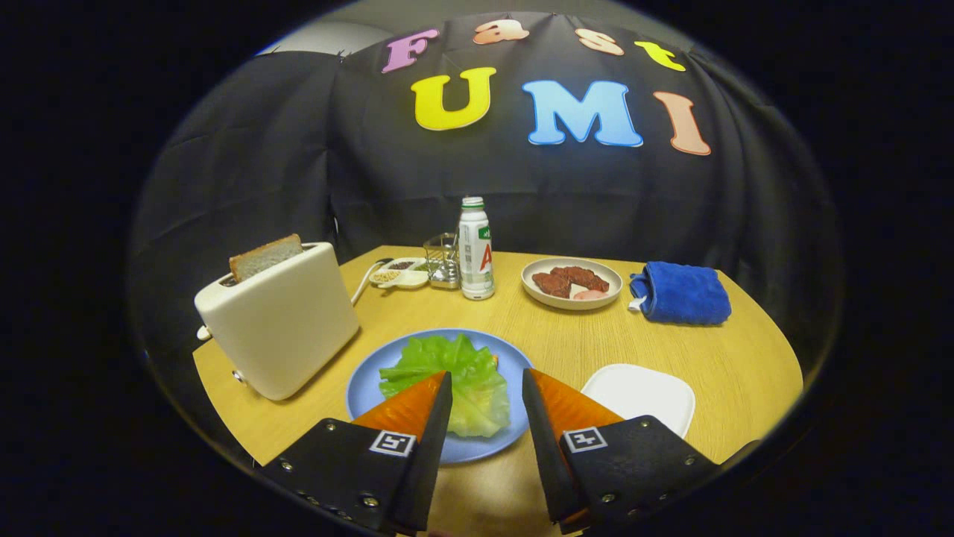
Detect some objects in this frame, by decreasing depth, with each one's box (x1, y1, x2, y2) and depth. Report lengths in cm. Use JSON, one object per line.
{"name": "beige bowl", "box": [522, 257, 622, 310], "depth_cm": 56.8}
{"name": "cooked meat", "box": [551, 266, 609, 292], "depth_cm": 50.3}
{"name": "cooked meat", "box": [531, 273, 571, 298], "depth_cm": 45.9}
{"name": "white bottle", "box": [458, 197, 495, 300], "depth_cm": 41.9}
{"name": "white square plate", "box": [581, 364, 695, 439], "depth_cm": 21.6}
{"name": "blue plate", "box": [346, 329, 533, 464], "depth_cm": 21.6}

